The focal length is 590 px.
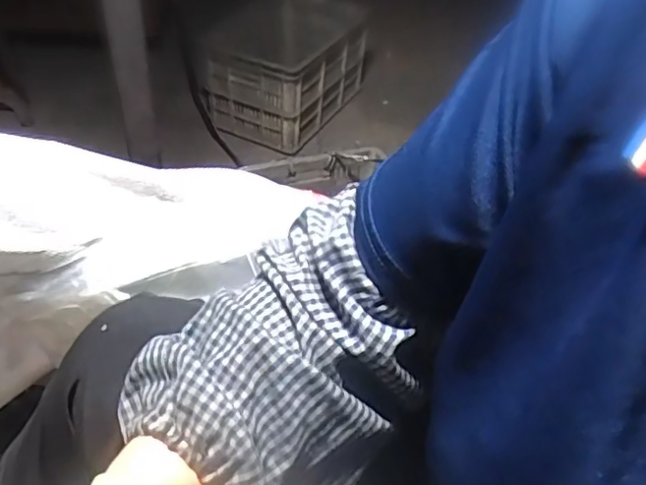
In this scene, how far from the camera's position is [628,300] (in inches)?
7.70

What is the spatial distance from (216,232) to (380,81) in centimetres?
124.8

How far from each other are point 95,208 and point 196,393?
1.115ft

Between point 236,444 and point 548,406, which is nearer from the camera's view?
point 548,406

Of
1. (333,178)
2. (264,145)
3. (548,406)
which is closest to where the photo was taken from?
(548,406)

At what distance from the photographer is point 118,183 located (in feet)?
1.843

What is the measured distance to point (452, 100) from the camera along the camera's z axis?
274 mm

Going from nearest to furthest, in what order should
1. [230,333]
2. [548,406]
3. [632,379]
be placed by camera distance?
[632,379]
[548,406]
[230,333]

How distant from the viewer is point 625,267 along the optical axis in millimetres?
199

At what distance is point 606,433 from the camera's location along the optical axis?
0.202 metres

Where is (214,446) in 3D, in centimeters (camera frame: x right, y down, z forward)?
(-4.9, 9.3, 26.8)

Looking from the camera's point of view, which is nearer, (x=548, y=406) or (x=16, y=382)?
(x=548, y=406)

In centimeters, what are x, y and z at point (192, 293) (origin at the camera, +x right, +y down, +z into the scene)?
(-12.0, 4.7, 53.4)

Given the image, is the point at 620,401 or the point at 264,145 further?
the point at 264,145

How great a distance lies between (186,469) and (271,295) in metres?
0.100

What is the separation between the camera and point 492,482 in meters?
0.244

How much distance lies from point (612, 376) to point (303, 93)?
1264 millimetres

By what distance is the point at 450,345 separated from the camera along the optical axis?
0.280 m

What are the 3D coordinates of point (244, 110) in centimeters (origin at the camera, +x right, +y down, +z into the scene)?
(-19.7, -32.8, 146.1)

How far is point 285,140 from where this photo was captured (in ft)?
4.818

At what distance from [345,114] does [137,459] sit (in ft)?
4.670

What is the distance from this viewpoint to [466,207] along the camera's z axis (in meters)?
0.258

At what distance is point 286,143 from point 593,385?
4.313ft
